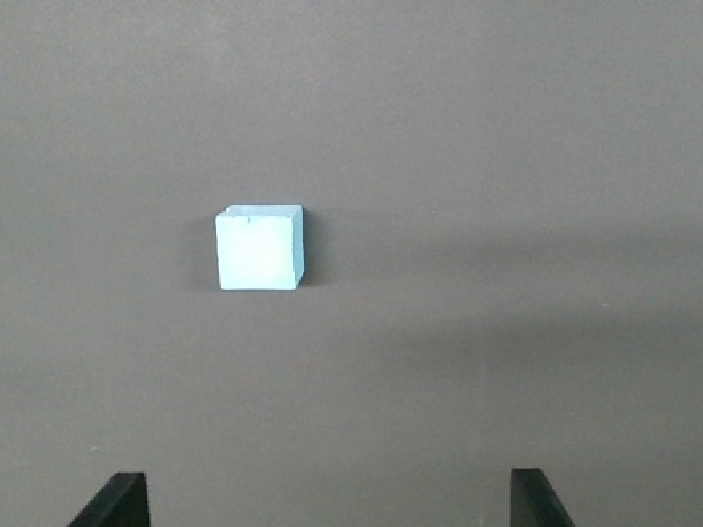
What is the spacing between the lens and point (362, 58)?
50.1cm

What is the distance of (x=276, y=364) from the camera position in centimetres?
57.5

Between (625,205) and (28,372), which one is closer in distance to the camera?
(625,205)

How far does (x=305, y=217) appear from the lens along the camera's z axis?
53.8 centimetres

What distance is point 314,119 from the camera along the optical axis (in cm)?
51.6

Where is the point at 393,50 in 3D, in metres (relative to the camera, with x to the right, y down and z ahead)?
(0.034, -0.170, 0.498)

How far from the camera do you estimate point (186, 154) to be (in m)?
0.530

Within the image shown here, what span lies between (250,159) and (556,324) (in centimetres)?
30.5

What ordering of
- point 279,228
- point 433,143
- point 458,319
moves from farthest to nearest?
point 458,319 → point 433,143 → point 279,228

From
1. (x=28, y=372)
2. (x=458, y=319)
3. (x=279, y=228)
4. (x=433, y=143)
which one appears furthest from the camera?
(x=28, y=372)

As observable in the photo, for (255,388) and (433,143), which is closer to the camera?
(433,143)

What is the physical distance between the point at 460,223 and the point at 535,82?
12.9 cm

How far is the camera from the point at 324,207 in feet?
1.756

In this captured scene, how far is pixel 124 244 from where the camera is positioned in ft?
1.813

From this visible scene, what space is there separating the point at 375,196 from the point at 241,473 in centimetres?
30.2

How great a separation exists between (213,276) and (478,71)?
28.5cm

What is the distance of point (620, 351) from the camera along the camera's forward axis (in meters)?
0.553

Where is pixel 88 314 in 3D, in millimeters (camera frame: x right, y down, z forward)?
(-239, 47, 571)

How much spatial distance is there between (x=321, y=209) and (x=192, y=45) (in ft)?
0.547

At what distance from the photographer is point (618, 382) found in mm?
561

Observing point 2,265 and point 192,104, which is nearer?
point 192,104

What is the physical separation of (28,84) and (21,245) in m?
0.140

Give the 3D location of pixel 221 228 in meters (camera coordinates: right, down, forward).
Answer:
(-0.100, -0.027, 0.484)
